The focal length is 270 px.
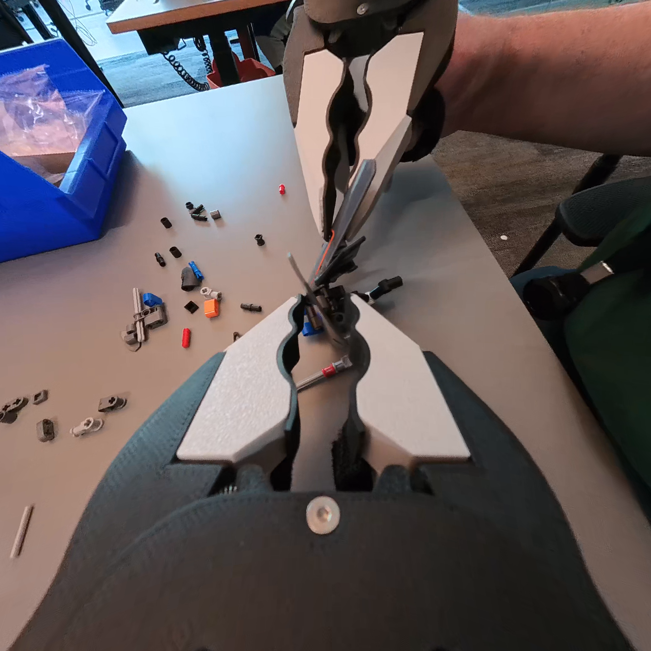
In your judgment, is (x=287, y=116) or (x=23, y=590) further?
(x=287, y=116)

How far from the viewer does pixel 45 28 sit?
243.7 centimetres

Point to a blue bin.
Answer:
[52,176]

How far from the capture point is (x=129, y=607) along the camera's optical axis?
39mm

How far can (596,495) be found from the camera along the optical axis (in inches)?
5.37

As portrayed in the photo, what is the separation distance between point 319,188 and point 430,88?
0.228 ft

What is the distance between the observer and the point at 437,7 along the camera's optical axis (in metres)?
0.131

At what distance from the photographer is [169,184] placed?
12.50 inches

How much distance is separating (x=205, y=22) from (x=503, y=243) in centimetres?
149.2

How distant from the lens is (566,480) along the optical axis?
14.1 centimetres

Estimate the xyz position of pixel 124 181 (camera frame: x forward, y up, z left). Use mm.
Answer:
(331, 175, 244)

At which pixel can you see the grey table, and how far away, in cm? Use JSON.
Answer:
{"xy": [211, 141], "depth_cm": 35.5}

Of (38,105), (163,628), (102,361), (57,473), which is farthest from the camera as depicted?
(38,105)

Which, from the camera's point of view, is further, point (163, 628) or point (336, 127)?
point (336, 127)

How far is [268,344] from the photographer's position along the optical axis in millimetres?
97

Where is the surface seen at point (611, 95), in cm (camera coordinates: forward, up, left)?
(19.8, 16.7, -20.7)

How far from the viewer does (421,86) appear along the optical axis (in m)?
0.132

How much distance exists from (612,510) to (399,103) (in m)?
0.224

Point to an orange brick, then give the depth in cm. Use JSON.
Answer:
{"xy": [211, 308], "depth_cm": 21.2}

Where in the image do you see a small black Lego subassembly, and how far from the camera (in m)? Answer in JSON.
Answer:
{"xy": [329, 299], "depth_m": 0.158}

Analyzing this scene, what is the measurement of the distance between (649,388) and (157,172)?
462mm
